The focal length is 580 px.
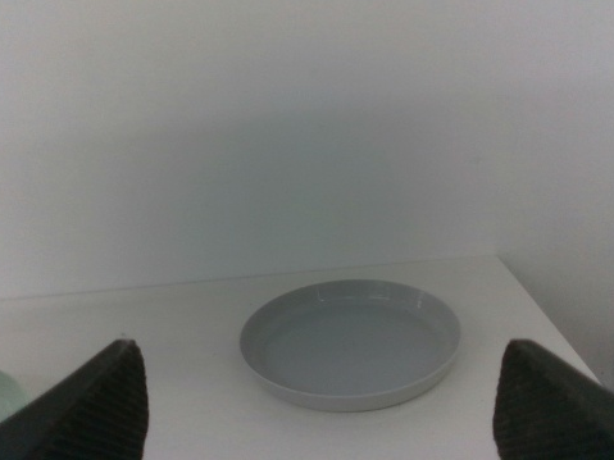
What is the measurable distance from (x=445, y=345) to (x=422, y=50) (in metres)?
0.287

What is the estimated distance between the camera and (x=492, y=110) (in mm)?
601

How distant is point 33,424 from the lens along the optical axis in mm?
82

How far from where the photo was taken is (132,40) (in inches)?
22.17

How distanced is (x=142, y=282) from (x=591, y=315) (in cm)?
52.0

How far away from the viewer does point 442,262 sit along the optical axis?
660mm

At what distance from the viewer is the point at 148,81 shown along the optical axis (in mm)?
577

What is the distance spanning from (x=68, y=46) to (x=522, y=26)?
44.3cm

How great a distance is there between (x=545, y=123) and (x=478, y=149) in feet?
0.230

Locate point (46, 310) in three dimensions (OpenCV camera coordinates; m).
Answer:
(-0.286, 0.089, 0.626)

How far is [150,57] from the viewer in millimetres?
569

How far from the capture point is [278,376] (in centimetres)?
47.1

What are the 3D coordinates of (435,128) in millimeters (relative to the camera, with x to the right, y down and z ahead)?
(132, -105, 605)

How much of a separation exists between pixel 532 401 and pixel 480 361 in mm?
389

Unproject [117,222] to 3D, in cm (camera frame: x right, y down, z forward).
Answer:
(-20.9, -0.8, 63.0)

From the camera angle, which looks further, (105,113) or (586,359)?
(586,359)

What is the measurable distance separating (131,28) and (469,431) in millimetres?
464

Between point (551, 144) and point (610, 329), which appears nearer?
point (551, 144)

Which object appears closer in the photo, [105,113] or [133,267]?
[105,113]

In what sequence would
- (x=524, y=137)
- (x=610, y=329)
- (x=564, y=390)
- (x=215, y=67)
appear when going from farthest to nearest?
(x=610, y=329), (x=524, y=137), (x=215, y=67), (x=564, y=390)

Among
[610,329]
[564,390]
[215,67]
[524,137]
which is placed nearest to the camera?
[564,390]

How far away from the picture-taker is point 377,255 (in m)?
0.654

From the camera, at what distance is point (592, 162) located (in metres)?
0.626
